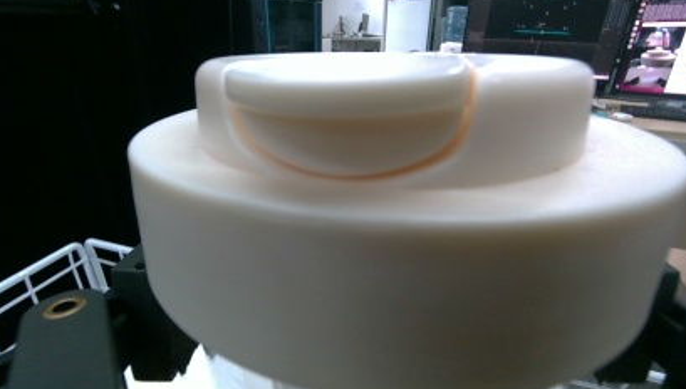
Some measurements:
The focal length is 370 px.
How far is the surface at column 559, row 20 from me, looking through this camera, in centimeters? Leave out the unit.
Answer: 145.0
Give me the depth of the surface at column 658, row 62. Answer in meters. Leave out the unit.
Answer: 1.388
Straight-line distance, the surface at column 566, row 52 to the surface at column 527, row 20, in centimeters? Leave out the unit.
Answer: 20.5
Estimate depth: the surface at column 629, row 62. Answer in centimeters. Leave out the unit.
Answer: 142.1
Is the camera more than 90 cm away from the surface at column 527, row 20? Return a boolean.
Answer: True
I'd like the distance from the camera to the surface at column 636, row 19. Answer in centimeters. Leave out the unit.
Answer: 136.5
